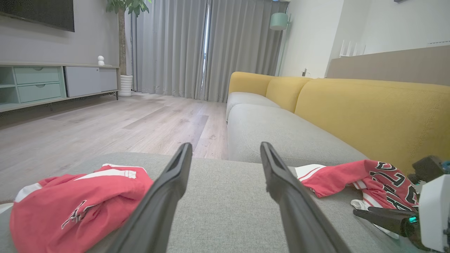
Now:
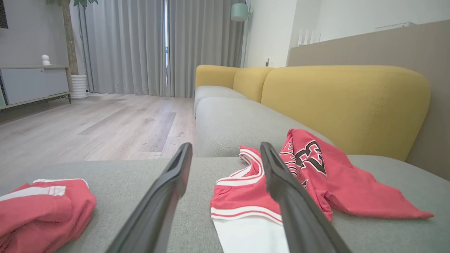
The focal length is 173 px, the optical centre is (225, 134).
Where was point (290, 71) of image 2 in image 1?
[328, 83]
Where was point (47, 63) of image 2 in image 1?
[102, 63]
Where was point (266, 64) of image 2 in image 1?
[303, 74]
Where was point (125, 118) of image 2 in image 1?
[163, 117]
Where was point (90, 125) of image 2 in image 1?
[133, 121]
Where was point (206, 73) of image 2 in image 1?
[240, 80]
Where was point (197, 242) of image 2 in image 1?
[240, 235]
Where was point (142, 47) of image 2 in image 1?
[182, 53]
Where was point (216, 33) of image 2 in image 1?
[254, 41]
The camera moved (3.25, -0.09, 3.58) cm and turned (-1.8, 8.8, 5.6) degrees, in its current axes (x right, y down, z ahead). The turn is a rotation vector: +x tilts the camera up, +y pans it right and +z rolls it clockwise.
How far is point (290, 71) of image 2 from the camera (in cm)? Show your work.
Match in image 1: (328, 83)
Lens distortion: small
With the camera's turn undone = (328, 83) rotated by (1.8, -8.8, -5.6) degrees = (290, 73)
Parallax in y = 73 - 71 = 2 px, too small to triangulate
Depth by eye ≈ 127.6 cm
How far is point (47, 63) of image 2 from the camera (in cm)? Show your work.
Match in image 1: (102, 63)
Lens distortion: too large to triangulate
Depth by eye ≈ 204.5 cm
